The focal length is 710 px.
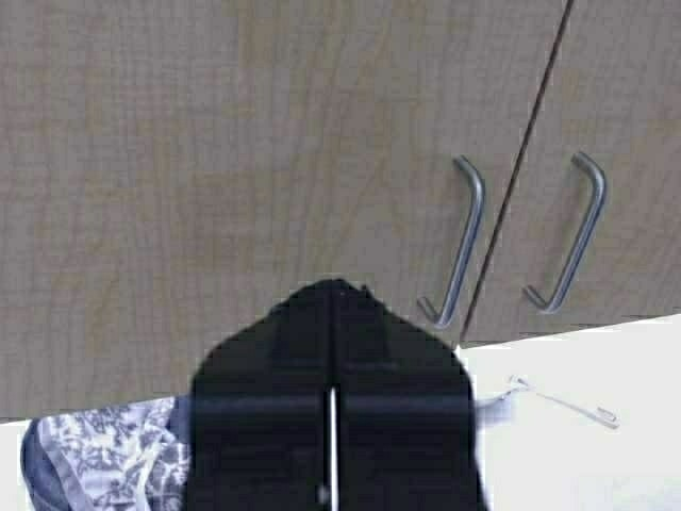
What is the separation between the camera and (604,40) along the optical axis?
35.2 cm

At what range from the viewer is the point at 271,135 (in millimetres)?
328

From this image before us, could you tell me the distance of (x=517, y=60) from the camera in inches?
13.48

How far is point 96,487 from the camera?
67.2cm

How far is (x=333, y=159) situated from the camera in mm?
349

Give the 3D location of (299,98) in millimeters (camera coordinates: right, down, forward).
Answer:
(-19, -80, 318)

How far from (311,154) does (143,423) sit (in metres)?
0.48

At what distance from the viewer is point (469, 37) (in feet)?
1.07

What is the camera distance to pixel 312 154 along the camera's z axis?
13.54 inches

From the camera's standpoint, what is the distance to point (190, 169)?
32.6 cm

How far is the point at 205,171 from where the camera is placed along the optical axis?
33.0cm

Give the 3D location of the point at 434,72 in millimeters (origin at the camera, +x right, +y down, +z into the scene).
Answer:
(44, -96, 332)

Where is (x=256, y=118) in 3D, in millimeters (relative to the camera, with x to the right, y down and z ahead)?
(-38, -71, 319)
